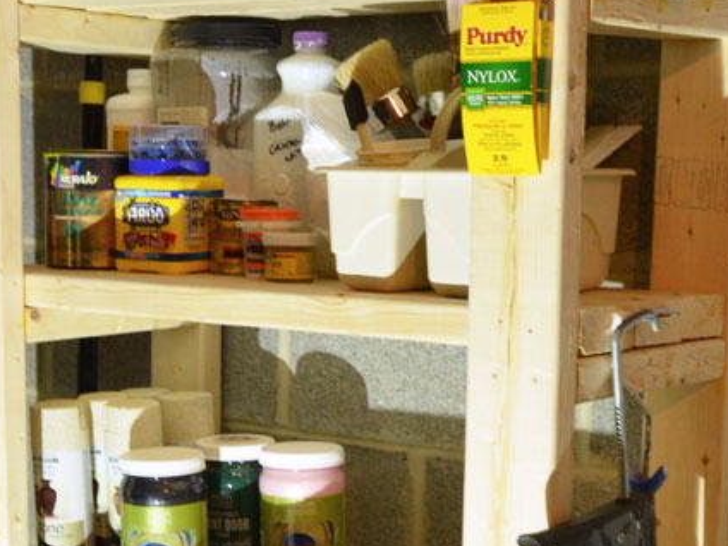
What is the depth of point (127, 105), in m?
1.647
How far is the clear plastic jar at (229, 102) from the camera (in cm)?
163.0
